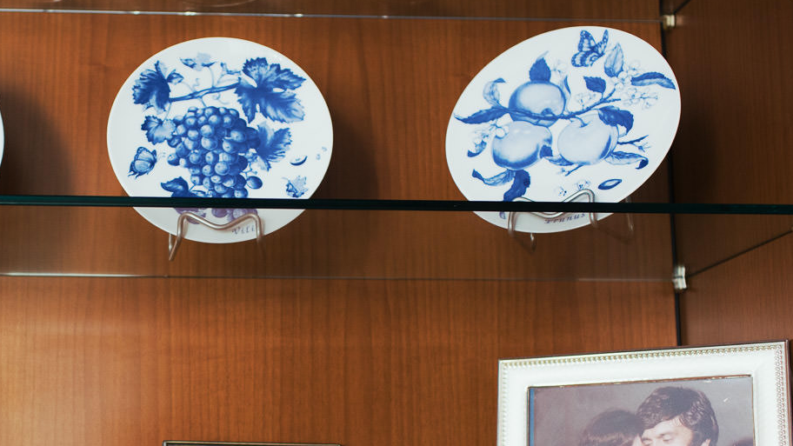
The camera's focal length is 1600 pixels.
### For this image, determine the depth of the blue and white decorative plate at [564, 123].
4.5 feet

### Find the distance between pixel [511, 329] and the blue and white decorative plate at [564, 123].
0.6 feet

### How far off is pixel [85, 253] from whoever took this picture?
4.6 feet

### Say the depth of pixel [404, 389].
4.7 feet

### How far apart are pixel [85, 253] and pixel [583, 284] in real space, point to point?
1.5 feet

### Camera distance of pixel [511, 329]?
4.7 feet

